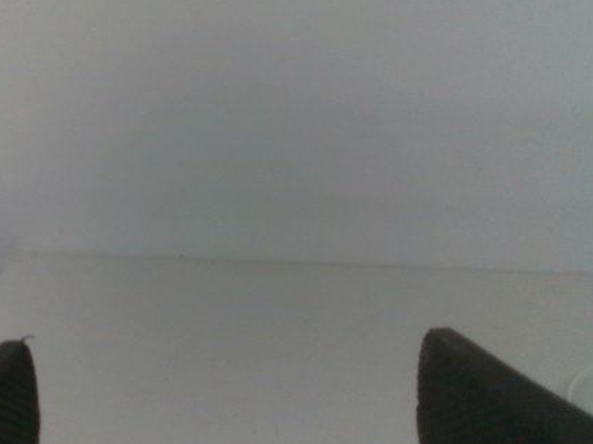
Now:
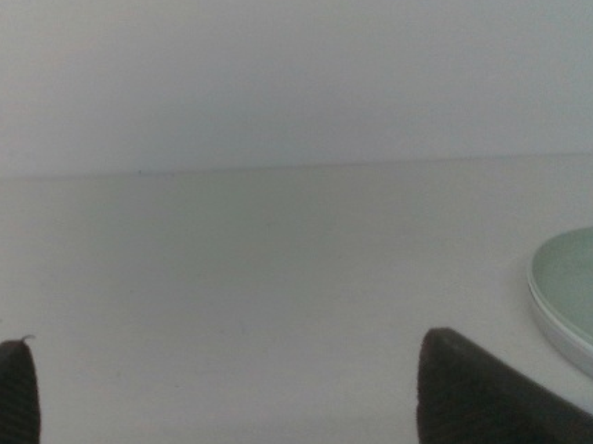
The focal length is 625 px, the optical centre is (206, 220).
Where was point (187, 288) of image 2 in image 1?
[220, 379]
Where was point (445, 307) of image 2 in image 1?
hidden
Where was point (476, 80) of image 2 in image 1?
[514, 197]
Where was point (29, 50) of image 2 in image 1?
[90, 137]
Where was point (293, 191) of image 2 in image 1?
[329, 289]
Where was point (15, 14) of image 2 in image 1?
[82, 104]
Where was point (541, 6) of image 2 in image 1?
[581, 132]
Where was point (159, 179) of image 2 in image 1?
[199, 265]
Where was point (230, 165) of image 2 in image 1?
[268, 257]
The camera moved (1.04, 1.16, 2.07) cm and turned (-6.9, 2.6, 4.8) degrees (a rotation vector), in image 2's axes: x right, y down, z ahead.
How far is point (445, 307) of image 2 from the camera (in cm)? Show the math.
In image 1: hidden, so can't triangulate
Estimated depth ~ 42.7 cm
